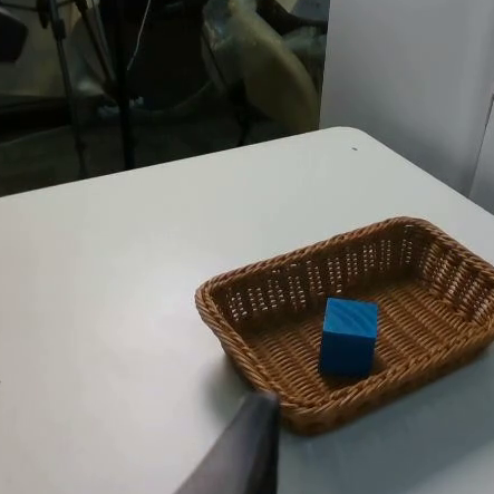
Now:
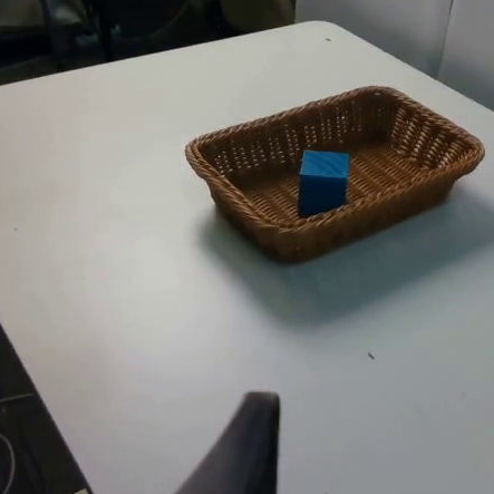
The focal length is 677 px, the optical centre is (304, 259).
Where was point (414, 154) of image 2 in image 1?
[448, 296]
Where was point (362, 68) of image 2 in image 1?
[391, 183]
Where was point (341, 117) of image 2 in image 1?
[369, 251]
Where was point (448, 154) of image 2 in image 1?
[488, 301]
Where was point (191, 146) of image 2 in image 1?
[202, 291]
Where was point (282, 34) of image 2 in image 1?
[306, 140]
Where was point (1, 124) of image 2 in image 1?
out of view
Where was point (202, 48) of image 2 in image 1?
[222, 155]
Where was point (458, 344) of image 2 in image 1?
out of view
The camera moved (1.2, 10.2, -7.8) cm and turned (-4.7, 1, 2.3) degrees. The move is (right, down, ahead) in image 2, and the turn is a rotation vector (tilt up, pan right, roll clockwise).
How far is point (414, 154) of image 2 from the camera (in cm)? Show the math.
Same point in image 1: (448, 296)
Lens distortion: small
Corrected for the turn = (448, 296) rotated by (4.7, -1, -2.3) degrees = (436, 235)
Shift in y = 235 - 154 = 81 px
Pixels from centre = 235 - 259 = -24 px
Depth = (focal length · move down - pixels from centre · move ahead) / shift = (677 · 10.2 - (-24) · (-7.8)) / 81 = (6905.4 - 187.2) / 81 = 6718.2 / 81 = 82.9 cm
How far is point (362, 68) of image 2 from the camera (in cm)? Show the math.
Same point in image 1: (391, 183)
Lens distortion: small
Corrected for the turn = (391, 183) rotated by (4.7, -1, -2.3) degrees = (376, 123)
Shift in y = 123 - 68 = 55 px
Pixels from centre = 123 - 259 = -136 px
Depth = (focal length · move down - pixels from centre · move ahead) / shift = (677 · 10.2 - (-136) · (-7.8)) / 55 = (6905.4 - 1060.8) / 55 = 5844.6 / 55 = 106.3 cm
